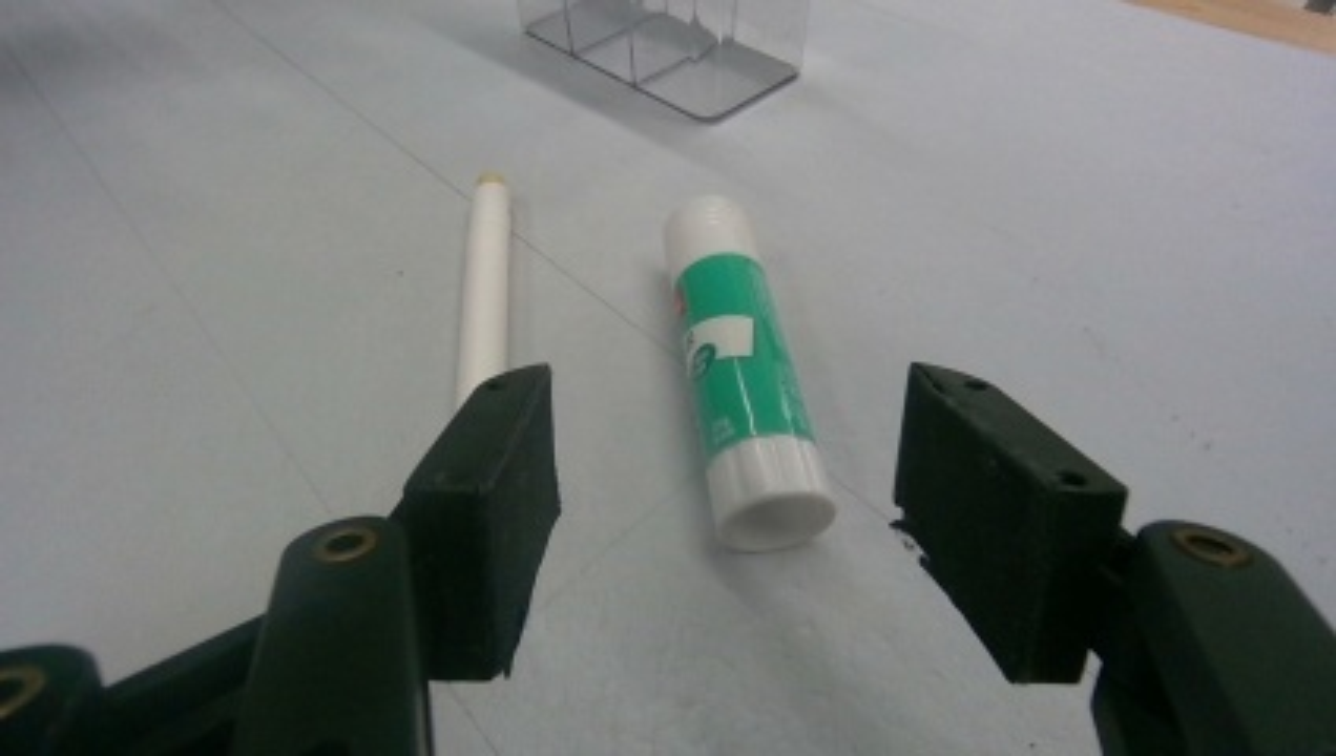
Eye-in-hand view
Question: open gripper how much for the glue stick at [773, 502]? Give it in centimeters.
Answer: 2.3cm.

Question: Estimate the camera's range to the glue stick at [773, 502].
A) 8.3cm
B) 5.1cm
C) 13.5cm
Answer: C)

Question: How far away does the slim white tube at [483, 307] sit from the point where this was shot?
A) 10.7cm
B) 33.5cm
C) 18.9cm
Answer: C)

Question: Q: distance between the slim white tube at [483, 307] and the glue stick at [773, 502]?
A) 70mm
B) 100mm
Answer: B)

